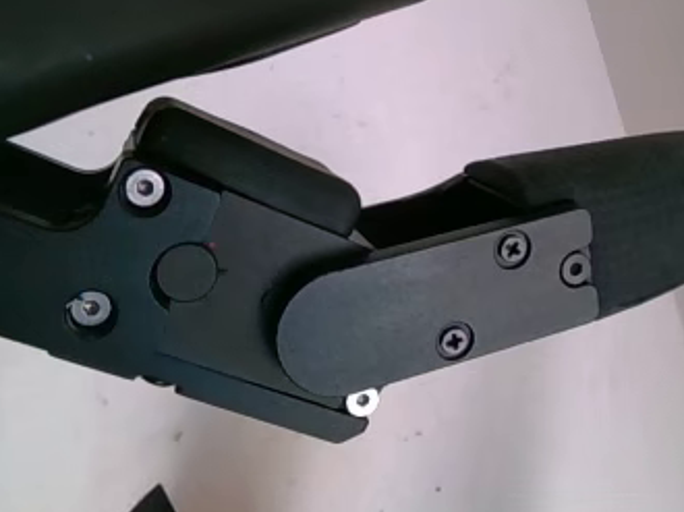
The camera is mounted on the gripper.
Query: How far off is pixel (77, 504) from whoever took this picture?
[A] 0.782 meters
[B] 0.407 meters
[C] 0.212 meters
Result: C
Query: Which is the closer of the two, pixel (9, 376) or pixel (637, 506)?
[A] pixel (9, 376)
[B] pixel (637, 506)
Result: A
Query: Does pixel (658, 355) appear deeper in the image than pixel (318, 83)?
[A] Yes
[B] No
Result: A
